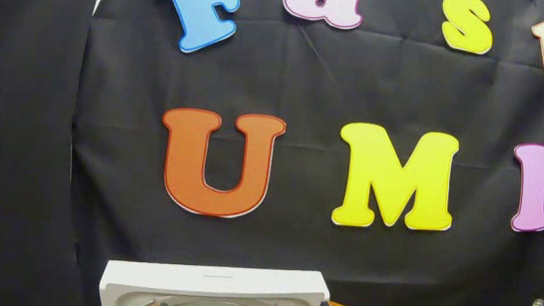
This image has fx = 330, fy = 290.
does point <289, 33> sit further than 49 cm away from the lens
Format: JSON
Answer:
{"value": true}
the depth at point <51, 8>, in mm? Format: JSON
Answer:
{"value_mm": 590}
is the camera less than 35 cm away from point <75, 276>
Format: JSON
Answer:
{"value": false}
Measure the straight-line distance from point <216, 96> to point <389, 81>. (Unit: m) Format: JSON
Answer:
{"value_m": 0.45}
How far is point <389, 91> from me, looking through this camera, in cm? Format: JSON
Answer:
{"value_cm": 77}
